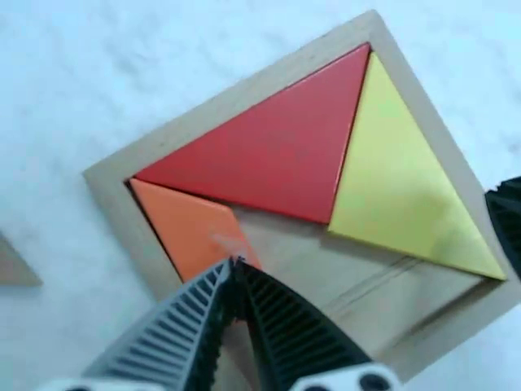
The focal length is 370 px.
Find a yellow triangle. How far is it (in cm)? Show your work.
Position in the image: (399, 203)
Opposite edges: (328, 230), (440, 165)
Span in pixels = √((440 − 328)² + (230 − 165)²) = 129 px
Physical span ≈ 4.9 cm
Depth = focal length × physical span / span in pixels = 370 × 4.9 / 129 = 14.1 cm
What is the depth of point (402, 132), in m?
0.14
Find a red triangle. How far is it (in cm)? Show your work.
Position in the image: (273, 159)
Opposite edges: (250, 107), (314, 221)
Span in pixels = √((314 − 250)² + (221 − 107)²) = 131 px
Physical span ≈ 4.7 cm
Depth = focal length × physical span / span in pixels = 370 × 4.7 / 131 = 13.3 cm
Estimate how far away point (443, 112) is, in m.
0.14
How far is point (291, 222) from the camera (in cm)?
13.8
